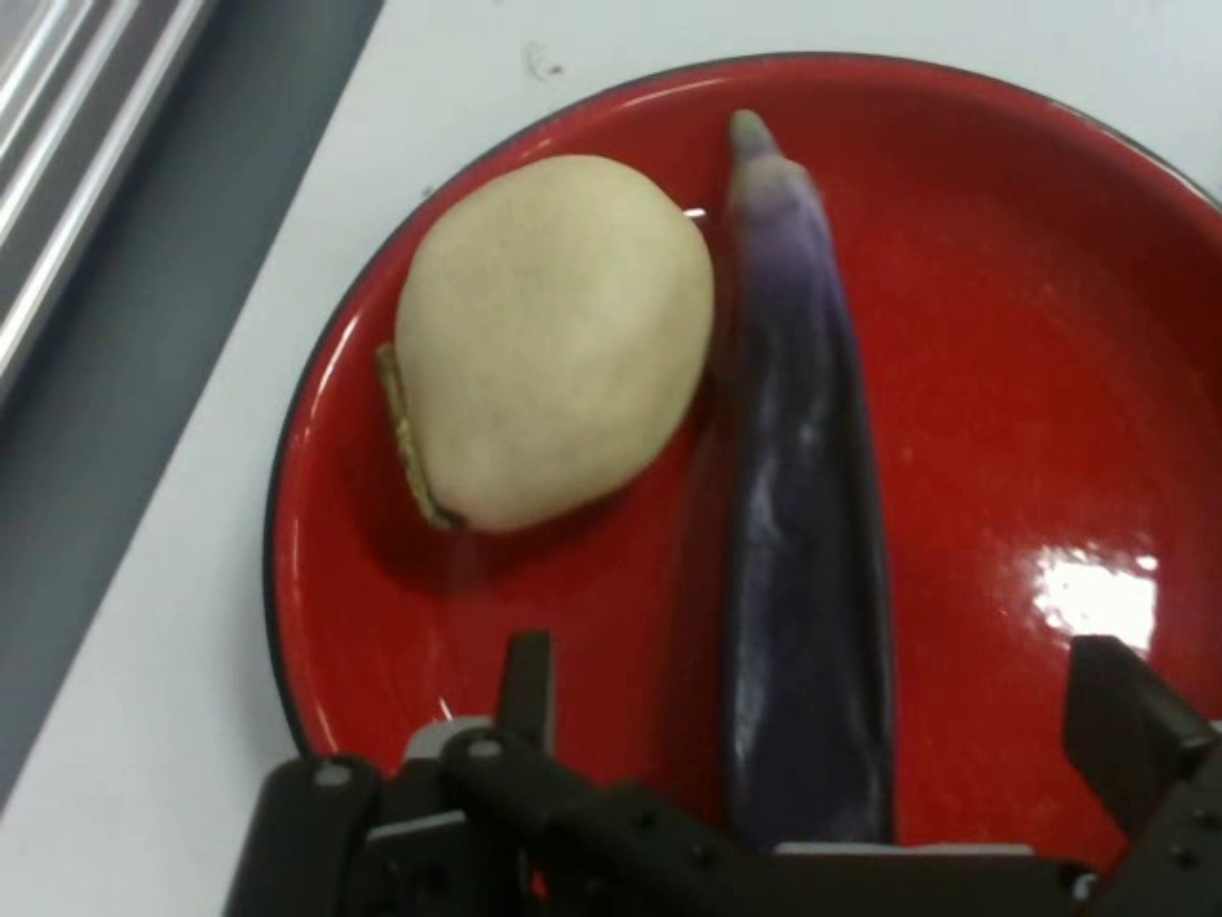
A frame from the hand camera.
deeper object, the purple eggplant seen at (802, 556) vs the red plate seen at (993, 306) = red plate
the pale yellow pear seen at (548, 341) width (inches) = 3.2
measured depth of the pale yellow pear seen at (548, 341) (inches) = 9.8
